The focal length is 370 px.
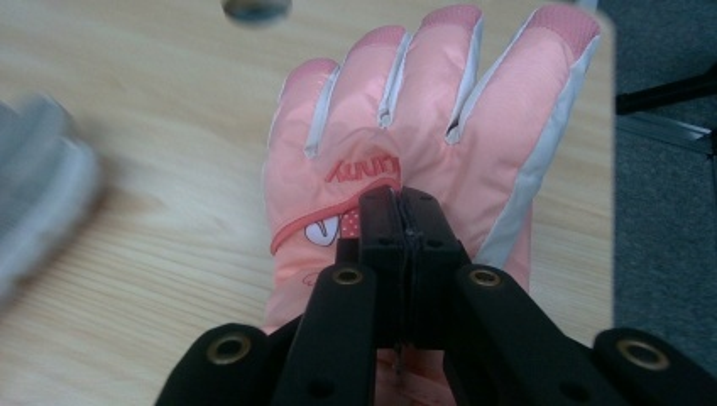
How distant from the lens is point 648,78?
3.619 ft

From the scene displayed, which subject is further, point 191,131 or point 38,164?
point 191,131

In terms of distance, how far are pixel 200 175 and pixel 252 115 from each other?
4.8 cm

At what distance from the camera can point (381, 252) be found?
0.08 meters

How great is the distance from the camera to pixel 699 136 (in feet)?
3.30

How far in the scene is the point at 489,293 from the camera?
0.07 metres

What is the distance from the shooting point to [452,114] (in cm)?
13.2

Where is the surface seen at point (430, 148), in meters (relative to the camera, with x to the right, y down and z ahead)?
(0.025, -0.019, 0.129)

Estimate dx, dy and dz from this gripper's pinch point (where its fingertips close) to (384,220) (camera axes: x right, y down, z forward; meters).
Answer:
(-0.002, -0.002, -0.021)

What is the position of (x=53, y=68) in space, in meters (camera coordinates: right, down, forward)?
(-0.193, -0.085, 0.231)

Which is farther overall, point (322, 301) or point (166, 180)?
point (166, 180)

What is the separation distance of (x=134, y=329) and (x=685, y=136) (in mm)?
1330

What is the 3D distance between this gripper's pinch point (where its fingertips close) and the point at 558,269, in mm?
117

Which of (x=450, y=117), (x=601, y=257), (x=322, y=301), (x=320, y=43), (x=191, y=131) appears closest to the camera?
(x=322, y=301)

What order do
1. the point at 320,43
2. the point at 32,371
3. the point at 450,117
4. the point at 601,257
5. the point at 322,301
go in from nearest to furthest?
the point at 322,301 < the point at 450,117 < the point at 32,371 < the point at 601,257 < the point at 320,43

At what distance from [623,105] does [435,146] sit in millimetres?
1142

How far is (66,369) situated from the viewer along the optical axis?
0.15m

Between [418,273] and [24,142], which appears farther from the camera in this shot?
[24,142]

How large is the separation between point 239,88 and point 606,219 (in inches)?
8.80

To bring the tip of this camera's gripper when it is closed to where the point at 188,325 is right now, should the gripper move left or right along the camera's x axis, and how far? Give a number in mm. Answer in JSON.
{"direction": "left", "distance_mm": 84}

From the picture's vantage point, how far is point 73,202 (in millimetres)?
162

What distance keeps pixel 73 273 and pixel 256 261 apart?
85mm

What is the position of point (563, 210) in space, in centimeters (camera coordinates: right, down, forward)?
(11.0, 0.4, 19.6)

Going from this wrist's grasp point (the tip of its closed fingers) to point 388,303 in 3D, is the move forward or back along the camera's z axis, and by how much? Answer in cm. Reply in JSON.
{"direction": "back", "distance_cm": 3.1}

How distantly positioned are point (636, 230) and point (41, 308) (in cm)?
107.7

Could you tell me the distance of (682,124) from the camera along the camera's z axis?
102.4 cm

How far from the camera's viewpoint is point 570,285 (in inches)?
6.99
